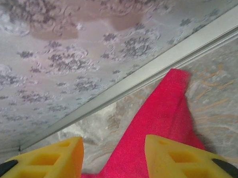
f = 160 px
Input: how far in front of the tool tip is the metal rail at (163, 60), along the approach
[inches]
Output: 5.1
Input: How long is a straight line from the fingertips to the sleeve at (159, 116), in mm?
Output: 116
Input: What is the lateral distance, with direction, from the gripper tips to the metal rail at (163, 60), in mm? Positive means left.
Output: -68
